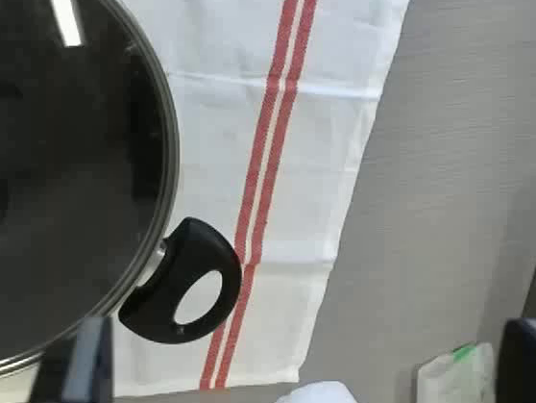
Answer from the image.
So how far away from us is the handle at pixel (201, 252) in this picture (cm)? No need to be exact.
39 centimeters

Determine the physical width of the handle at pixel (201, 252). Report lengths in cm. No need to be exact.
5 centimeters

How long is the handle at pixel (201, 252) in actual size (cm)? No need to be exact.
7 centimeters

